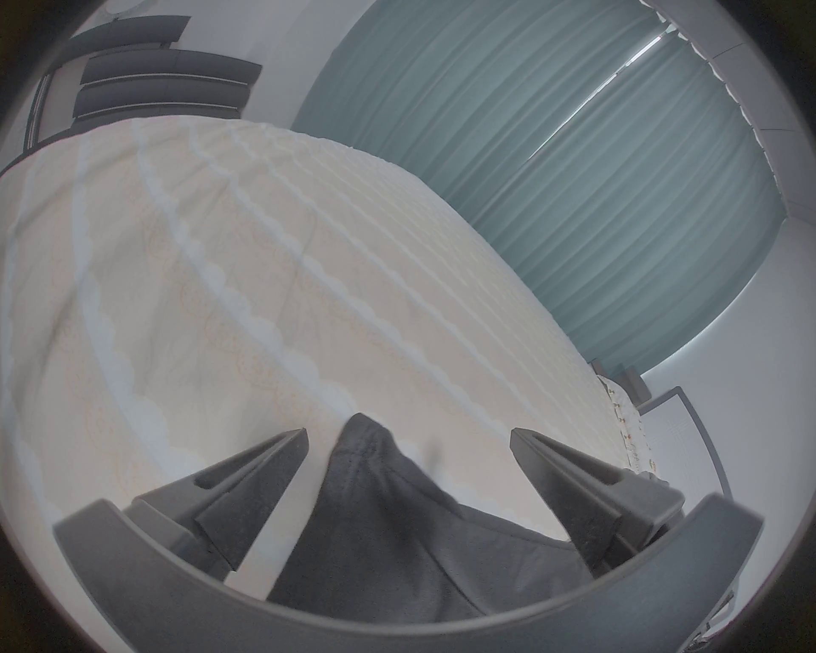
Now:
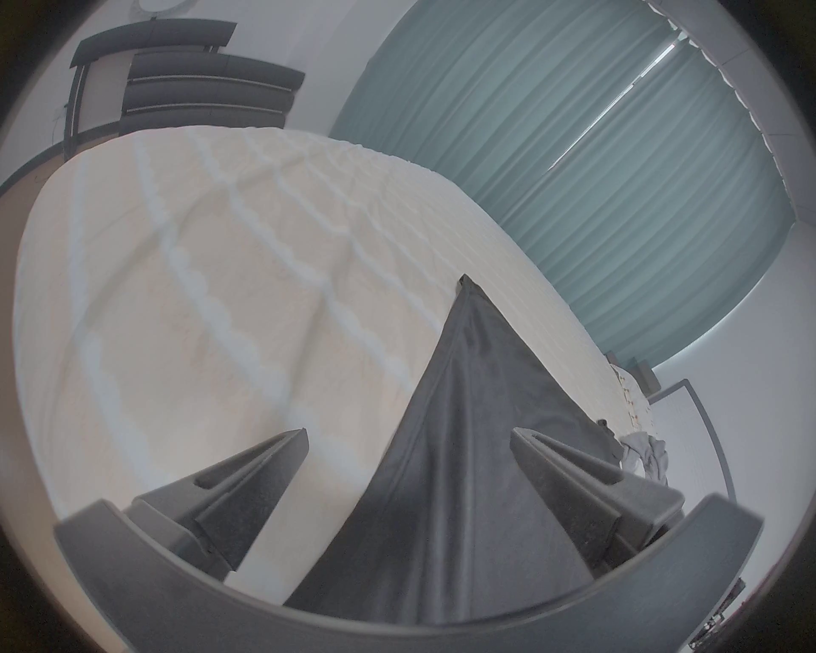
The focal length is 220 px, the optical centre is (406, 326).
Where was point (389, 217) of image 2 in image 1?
[227, 211]
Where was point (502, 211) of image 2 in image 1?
[477, 207]
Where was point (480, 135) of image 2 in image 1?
[451, 124]
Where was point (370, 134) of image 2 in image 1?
[333, 128]
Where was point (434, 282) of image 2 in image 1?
[257, 341]
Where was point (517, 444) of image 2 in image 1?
on the gripper
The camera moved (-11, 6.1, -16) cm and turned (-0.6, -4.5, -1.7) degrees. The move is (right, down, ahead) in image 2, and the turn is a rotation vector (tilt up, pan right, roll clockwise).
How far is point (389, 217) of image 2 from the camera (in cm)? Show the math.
Match in image 1: (227, 211)
Lens distortion: too large to triangulate
Depth by eye ≈ 31.1 cm
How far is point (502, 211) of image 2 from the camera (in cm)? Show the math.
Match in image 1: (477, 207)
Lens distortion: too large to triangulate
Depth by eye ≈ 129.5 cm
